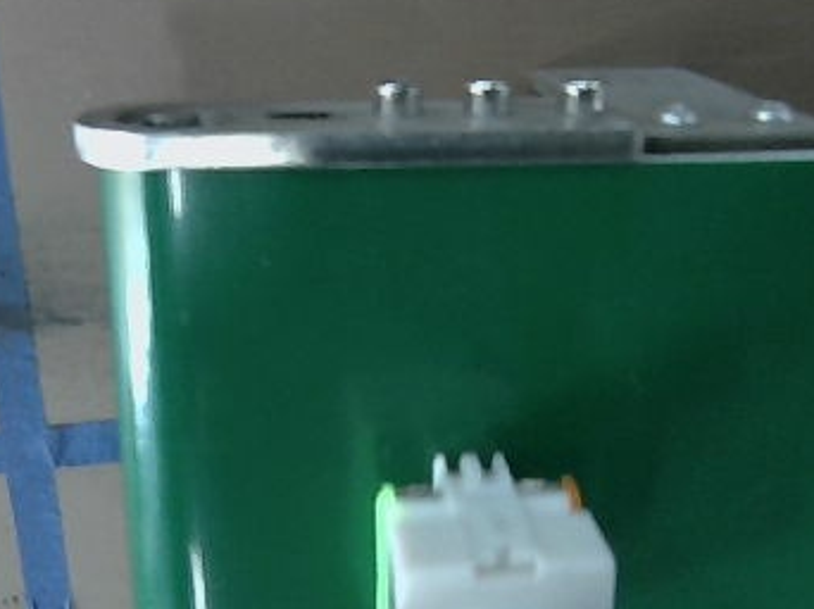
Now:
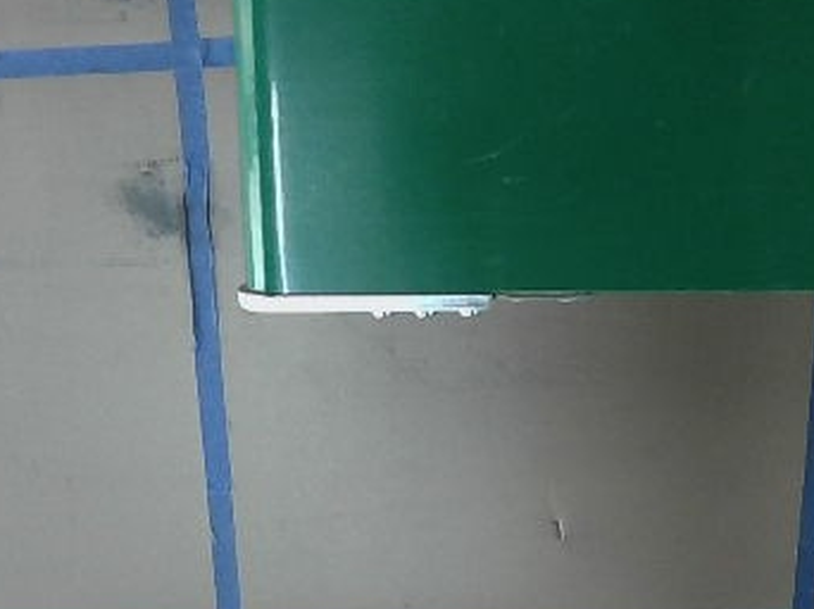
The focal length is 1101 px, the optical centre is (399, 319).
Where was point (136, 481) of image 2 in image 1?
out of view
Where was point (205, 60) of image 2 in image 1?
[60, 458]
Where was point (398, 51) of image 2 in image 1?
hidden
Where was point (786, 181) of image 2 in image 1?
out of view
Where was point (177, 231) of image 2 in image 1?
out of view
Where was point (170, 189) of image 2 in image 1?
out of view
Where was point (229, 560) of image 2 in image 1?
out of view
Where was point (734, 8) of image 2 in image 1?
out of view
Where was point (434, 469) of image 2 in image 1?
out of view
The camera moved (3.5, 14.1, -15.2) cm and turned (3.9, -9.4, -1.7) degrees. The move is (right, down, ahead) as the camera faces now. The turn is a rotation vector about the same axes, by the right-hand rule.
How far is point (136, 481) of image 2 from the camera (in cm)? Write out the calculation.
Match in image 1: out of view, so can't triangulate
Depth by eye ≈ 45.1 cm
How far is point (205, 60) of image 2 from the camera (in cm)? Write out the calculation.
Match in image 1: (60, 458)
Lens distortion: small
Corrected for the turn = (60, 458) rotated by (-3.9, 9.4, 1.7) degrees = (243, 521)
Shift in y = 521 - 60 = 461 px
Pixels from centre = 521 - 319 = 202 px
Depth = (focal length * move down - pixels from centre * move ahead) / shift = (1101 * 14.1 - 202 * (-15.2)) / 461 = (15524.1 - (-3070.4)) / 461 = 18594.5 / 461 = 40.3 cm
